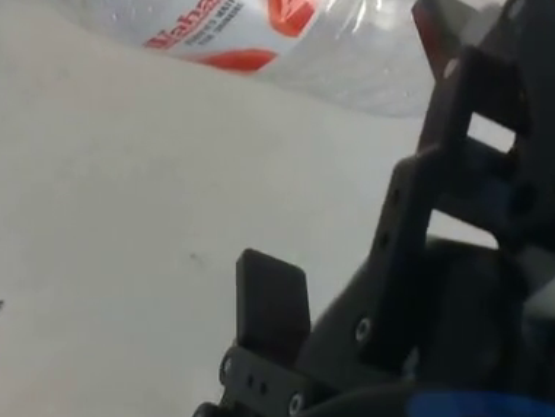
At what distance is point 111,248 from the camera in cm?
43.3

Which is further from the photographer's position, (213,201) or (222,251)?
(222,251)

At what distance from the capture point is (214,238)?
46.4cm

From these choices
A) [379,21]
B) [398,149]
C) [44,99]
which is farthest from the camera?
[398,149]

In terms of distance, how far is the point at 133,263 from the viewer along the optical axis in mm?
450

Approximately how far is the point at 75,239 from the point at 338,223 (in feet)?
0.53

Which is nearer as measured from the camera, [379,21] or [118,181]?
[379,21]

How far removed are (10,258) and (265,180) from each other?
0.13 metres

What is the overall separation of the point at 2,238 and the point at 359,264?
0.802ft

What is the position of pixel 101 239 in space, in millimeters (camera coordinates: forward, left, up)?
(422, 85, -15)

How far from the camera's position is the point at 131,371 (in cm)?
54.7

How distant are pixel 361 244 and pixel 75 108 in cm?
24.1

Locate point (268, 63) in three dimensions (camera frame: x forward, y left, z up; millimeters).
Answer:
(279, 3, 45)

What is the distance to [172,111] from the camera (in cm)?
37.3

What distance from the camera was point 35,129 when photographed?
34.7 cm

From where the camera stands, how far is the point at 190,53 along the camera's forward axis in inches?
10.44

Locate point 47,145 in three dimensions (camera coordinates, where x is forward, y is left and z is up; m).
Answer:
(0.356, 0.093, 0.025)

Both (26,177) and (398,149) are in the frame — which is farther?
(398,149)

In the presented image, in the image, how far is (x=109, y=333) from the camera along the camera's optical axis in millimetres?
498

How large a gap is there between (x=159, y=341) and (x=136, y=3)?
32.3 centimetres

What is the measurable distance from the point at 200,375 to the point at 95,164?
0.25 meters

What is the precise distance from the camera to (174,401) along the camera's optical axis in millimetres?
609

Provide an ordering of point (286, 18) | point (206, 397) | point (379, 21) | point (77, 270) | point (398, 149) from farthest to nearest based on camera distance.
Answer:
point (206, 397)
point (398, 149)
point (77, 270)
point (379, 21)
point (286, 18)
